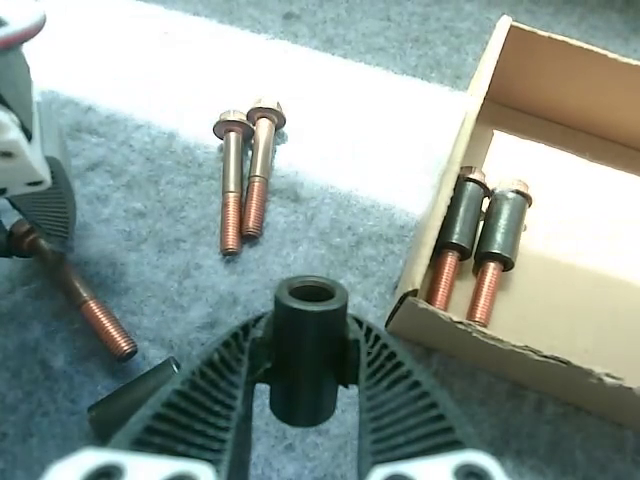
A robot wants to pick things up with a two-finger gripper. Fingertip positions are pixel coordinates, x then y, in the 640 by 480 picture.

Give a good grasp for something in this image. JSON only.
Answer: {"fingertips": [[198, 170], [291, 183]]}

